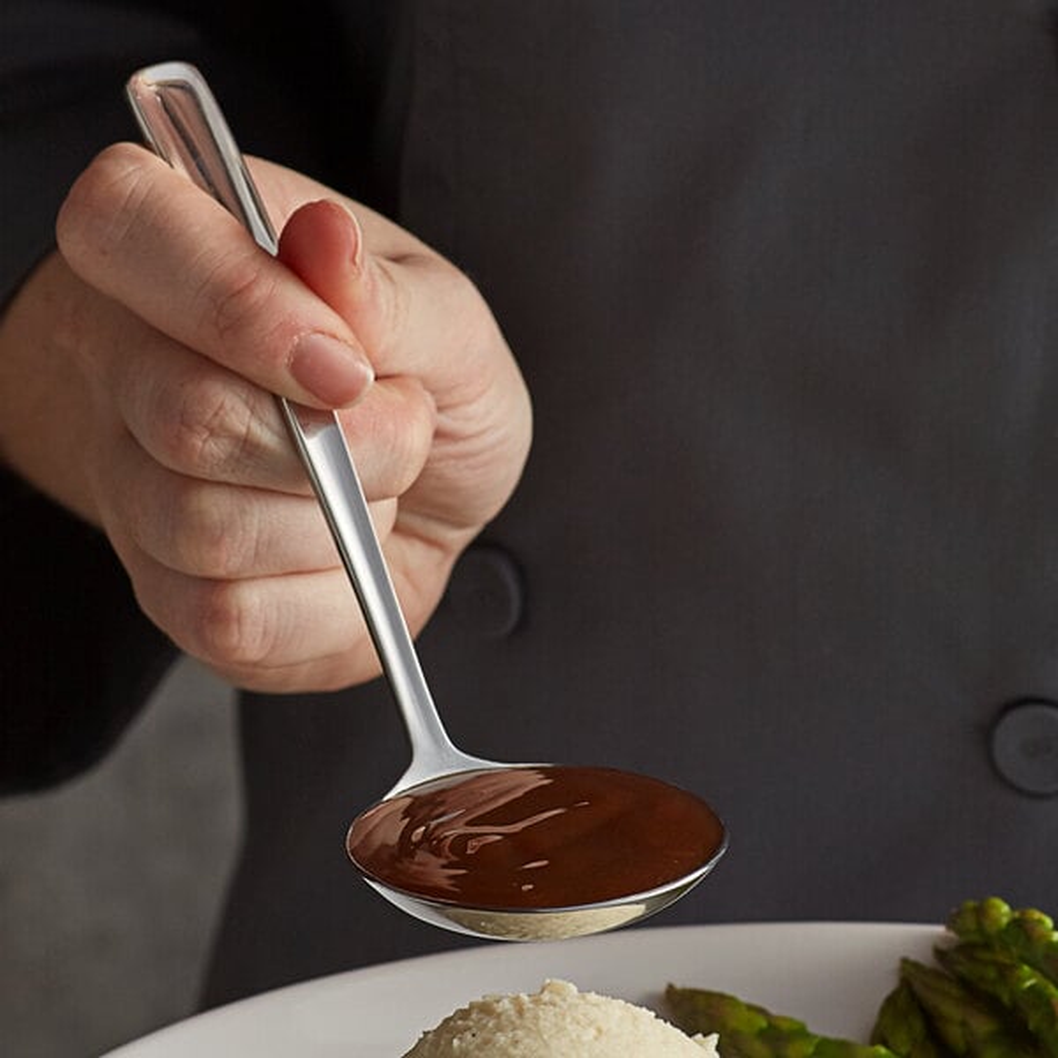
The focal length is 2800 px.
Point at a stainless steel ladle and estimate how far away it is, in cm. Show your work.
Position in the image: (353, 535)
Endpoints: (156, 69), (543, 937)
Size in the image = √((543 - 156)² + (937 - 69)²) = 950 px
Real size ≈ 14.5 cm
Distance = focal length · real size / size in the image = 2800 · 14.5 / 950 = 42.7 cm
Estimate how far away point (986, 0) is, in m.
0.479
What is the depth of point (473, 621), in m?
0.543
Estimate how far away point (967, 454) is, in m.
0.499
